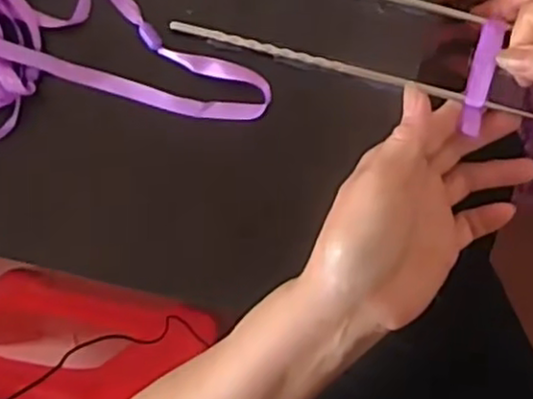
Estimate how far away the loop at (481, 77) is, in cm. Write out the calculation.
Edges: (496, 20), (465, 135)
Real size ≈ 6.9 cm
Apparent size = √((496 - 465)² + (135 - 20)²) = 119 px
Focal length ≈ 710 px
Distance = focal length × real size / apparent size = 710 × 6.9 / 119 = 41.2 cm
